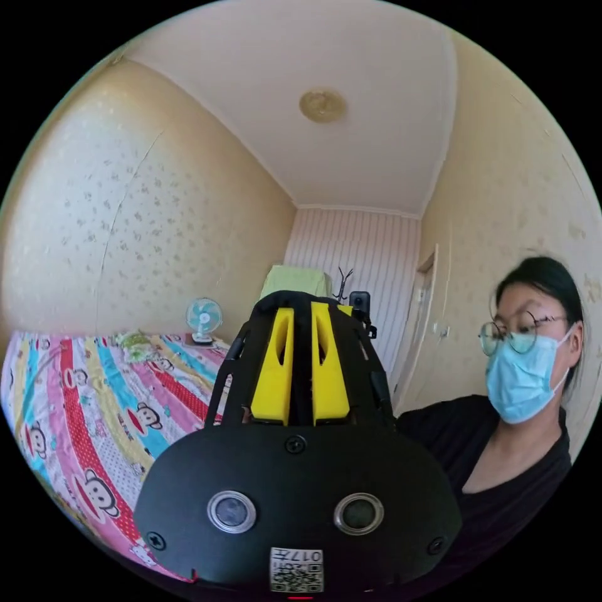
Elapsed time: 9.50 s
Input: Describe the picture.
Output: A fisheye view of a bedroom shows a black and yellow gripper in front, a colourful bed with a small fan on the left, and a person in glasses and a blue face mask on the right.
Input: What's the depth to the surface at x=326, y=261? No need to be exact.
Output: about 2.6 m
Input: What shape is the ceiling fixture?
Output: The ceiling fixture is round.
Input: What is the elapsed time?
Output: The elapsed time is 9.50 s.
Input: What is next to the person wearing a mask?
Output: The black gripper device with yellow fingers is next to the person.
